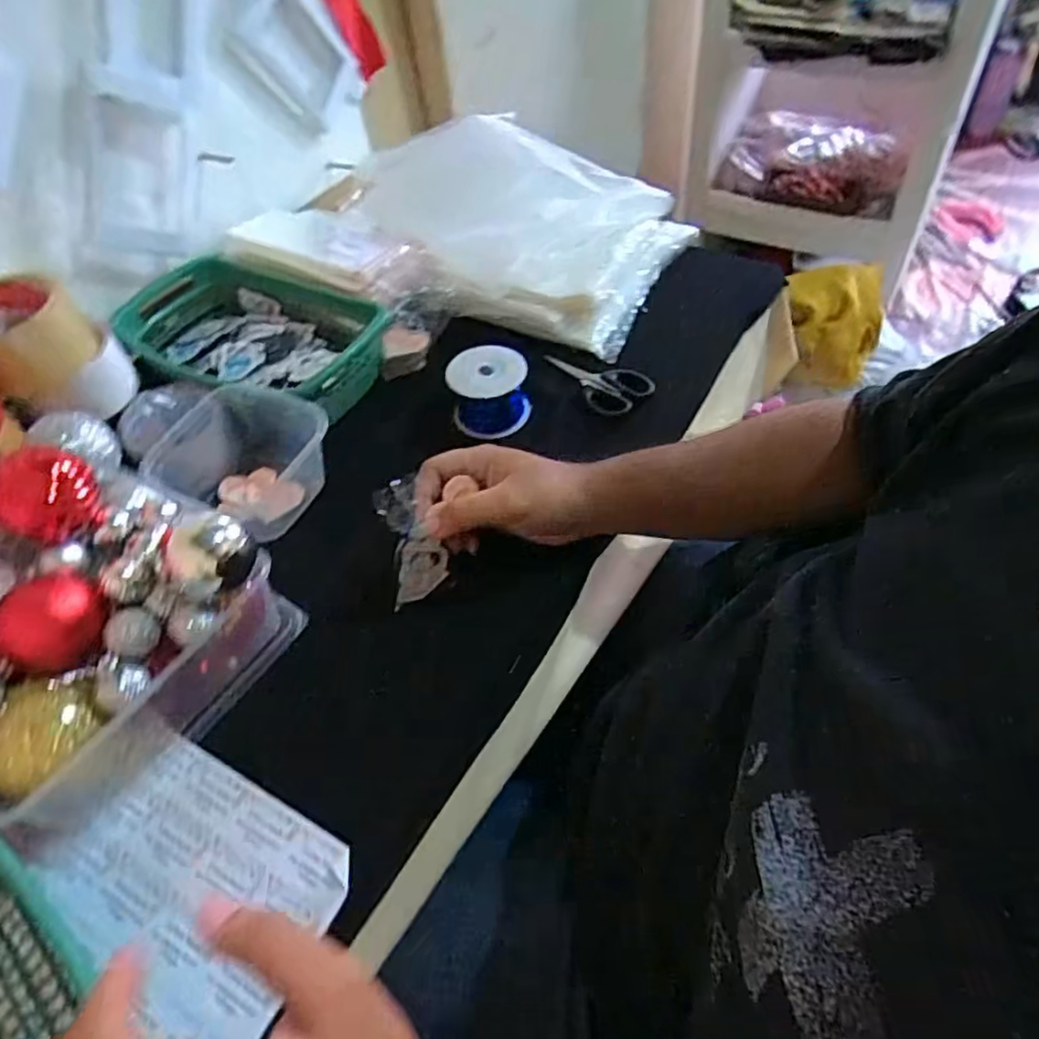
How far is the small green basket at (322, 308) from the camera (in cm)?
63.6
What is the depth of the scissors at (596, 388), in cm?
62.3
